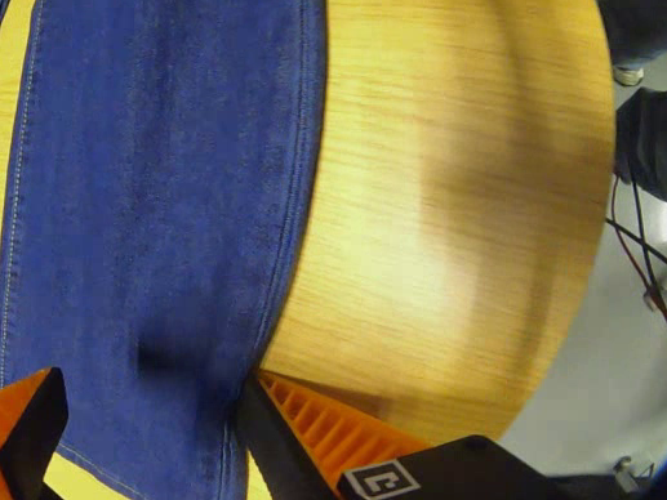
### Estimate how far from the lens the surface at 447,3 is. Answer in centimetres. No need to be exact. Leave out the unit.
10

### In this image, which is closer: the surface at 98,329 or the surface at 203,209?
surface at 203,209

### Guess how far the surface at 12,174 is from the lens. Answer in centimetres. No need to be exact. Leave out the unit.
17

### Does the camera see the surface at 227,428 from a shorter distance than the surface at 462,5? Answer yes or no.
no

### From where this photo was taken, how far away is the surface at 261,347? Answer in centimetres. No need to be exact. Leave out the unit.
13

